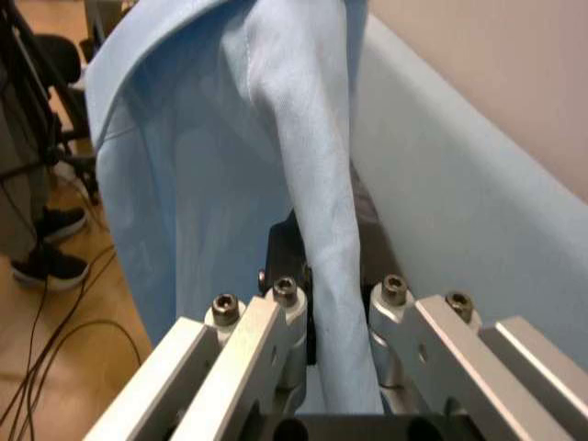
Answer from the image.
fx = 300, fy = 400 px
| camera depth of the spot at (x=376, y=243) | 0.12 metres. |
| dist the spot at (x=21, y=121) to the spot at (x=32, y=164) | 0.13 metres. |
| straight-line distance the spot at (x=376, y=243) to the spot at (x=23, y=265) | 1.47 metres. |
| farther from lens, the spot at (x=293, y=252) or the spot at (x=32, y=164) | The spot at (x=32, y=164). |
| extra depth of the spot at (x=64, y=219) over the spot at (x=21, y=121) | 0.38 metres. |
| the spot at (x=23, y=265) z-depth | 1.13 metres. |
| the spot at (x=419, y=281) range from camera | 0.89 metres. |
